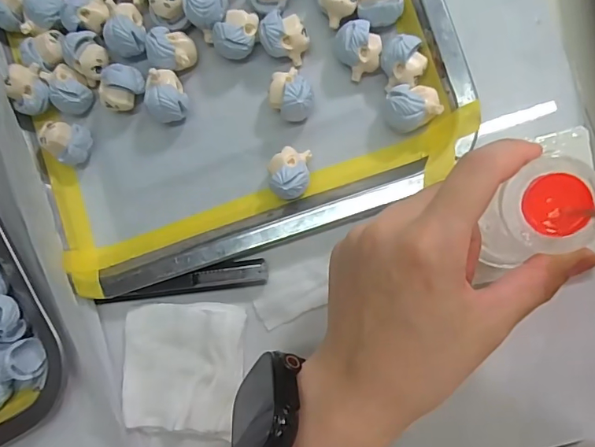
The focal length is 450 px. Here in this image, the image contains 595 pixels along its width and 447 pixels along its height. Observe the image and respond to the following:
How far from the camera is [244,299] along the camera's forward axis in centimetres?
26.6

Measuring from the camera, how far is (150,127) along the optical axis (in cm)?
27.4

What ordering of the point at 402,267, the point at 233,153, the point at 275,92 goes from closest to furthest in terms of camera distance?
the point at 402,267 < the point at 275,92 < the point at 233,153

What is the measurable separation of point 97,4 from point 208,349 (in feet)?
0.694

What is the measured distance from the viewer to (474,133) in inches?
9.27

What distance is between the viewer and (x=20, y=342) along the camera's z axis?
26.9cm

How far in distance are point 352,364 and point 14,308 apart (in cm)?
20.6

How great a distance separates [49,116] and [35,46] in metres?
0.042

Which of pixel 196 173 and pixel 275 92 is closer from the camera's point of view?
pixel 275 92

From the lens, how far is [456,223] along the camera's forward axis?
0.538ft

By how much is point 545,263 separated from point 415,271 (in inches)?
2.29

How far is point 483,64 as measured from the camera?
25.3 cm

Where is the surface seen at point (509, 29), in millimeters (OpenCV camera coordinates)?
(119, -109, 252)

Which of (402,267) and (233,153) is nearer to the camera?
(402,267)

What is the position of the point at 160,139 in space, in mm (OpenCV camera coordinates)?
(-83, -51, 272)

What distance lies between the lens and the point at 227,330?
26.2cm

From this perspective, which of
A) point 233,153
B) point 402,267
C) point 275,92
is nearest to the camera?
point 402,267

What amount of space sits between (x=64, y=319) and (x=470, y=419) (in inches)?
9.34

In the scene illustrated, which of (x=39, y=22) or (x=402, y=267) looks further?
(x=39, y=22)

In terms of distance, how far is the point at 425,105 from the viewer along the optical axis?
23.6cm

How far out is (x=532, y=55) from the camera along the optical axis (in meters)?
0.249

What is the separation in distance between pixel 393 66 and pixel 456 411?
0.188 m

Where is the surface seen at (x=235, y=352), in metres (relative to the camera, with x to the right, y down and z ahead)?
(-0.036, 0.075, 0.262)
